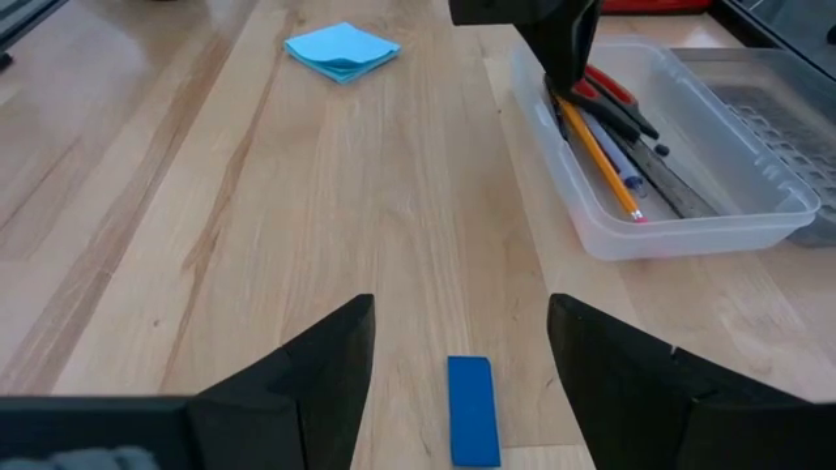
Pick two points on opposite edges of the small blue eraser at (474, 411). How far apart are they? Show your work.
Actual span: about 2.0 cm
Edge pixels: (450, 413), (495, 411)
Span in the image = sqrt((495 - 450)^2 + (413 - 411)^2) = 45 px
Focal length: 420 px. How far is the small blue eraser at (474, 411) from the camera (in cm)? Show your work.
Distance = focal length * actual span / span in the image = 420 * 2.0 / 45 = 18.7 cm
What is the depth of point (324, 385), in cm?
6.7
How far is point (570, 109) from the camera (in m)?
0.326
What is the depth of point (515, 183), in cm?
29.0
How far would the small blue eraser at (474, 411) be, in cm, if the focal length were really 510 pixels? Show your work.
Distance = focal length * actual span / span in the image = 510 * 2.0 / 45 = 22.7 cm
